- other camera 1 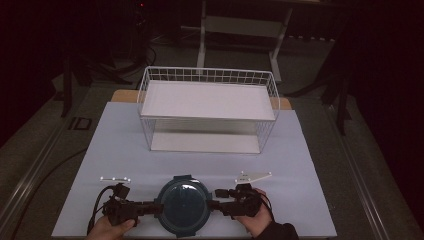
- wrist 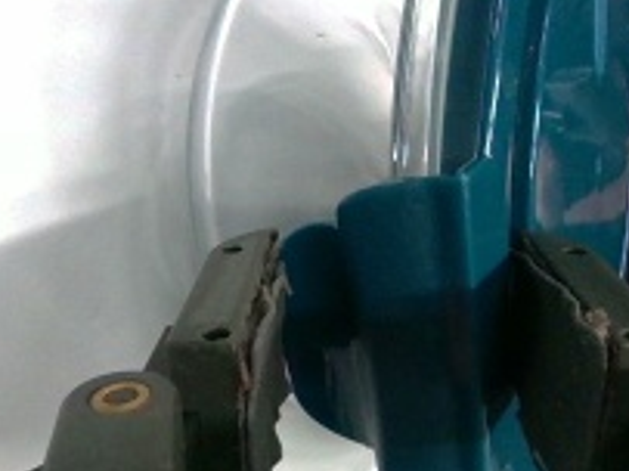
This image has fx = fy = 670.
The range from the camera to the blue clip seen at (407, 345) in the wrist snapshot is 9.5 centimeters.
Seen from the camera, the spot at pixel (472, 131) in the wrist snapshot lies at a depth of 9.7 centimeters.
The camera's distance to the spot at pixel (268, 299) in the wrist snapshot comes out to 9.0 centimeters.
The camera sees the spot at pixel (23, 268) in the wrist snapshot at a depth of 13.1 centimeters.
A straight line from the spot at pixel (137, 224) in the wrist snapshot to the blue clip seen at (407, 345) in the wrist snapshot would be 8.1 centimeters long.
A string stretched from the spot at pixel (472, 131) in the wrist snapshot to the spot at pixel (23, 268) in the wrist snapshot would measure 8.9 centimeters.
